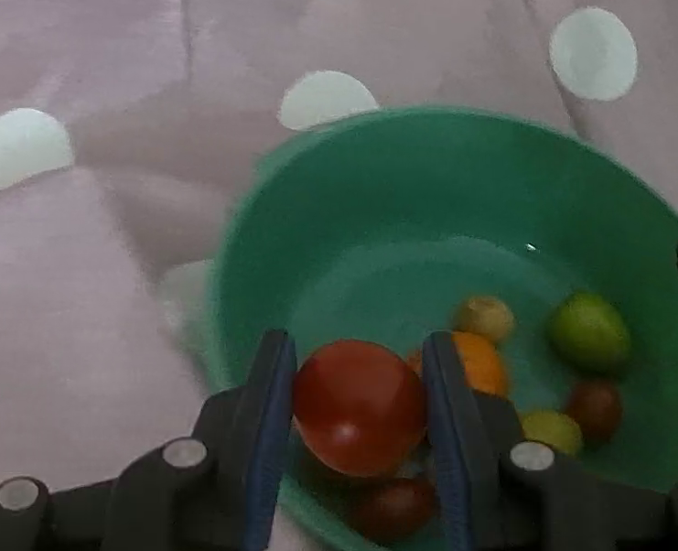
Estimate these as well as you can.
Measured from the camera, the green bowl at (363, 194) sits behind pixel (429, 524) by 54 millimeters.
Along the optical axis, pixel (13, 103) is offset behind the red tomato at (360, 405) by 184 millimeters.
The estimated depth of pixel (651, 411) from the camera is 222 millimeters.
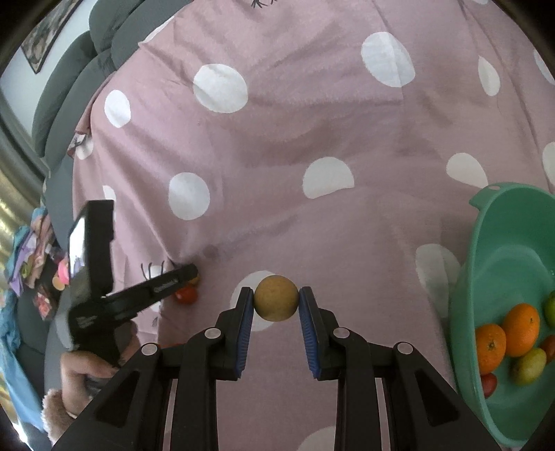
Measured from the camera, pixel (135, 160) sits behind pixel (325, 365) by 203 millimeters.
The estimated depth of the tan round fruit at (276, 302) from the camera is 111 millimeters.
